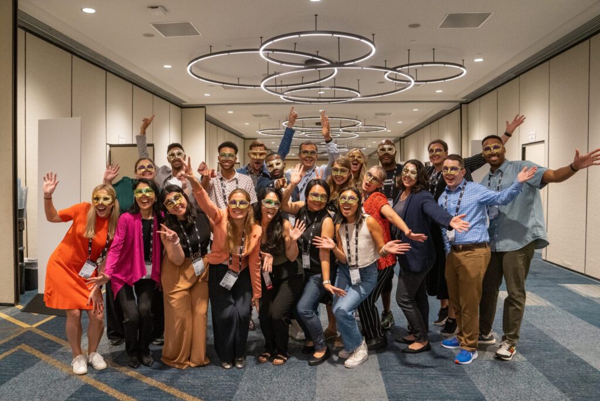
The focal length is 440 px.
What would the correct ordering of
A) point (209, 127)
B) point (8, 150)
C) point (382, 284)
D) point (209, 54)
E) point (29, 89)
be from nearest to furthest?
point (382, 284), point (8, 150), point (29, 89), point (209, 54), point (209, 127)

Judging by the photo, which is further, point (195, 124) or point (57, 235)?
point (195, 124)

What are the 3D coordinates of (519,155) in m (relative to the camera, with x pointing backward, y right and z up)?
(-9.33, 4.68, 0.96)

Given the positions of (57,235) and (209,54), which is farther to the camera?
(209,54)

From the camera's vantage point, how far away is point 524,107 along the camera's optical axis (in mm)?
8867

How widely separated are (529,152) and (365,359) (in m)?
7.10

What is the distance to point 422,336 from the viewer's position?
12.2 feet

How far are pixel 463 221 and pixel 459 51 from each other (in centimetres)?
608

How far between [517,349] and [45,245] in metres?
5.09

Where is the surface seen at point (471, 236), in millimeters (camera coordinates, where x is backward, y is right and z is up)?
(-3418, 1338, -279)

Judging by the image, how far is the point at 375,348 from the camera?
378 cm

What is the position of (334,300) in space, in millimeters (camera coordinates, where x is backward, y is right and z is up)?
(-3652, 291, -836)

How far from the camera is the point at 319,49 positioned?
820cm

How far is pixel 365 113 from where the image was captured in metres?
14.5

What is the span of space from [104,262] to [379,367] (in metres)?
2.28

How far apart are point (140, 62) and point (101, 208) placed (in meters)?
6.48

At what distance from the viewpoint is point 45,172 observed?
16.8 feet

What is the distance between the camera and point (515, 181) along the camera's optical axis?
10.7 ft

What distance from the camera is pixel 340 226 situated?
3535mm

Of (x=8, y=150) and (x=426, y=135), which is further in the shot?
(x=426, y=135)

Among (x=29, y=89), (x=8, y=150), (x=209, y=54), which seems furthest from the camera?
(x=209, y=54)

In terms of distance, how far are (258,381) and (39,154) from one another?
386 centimetres

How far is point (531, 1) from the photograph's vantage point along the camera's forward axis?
5965 millimetres
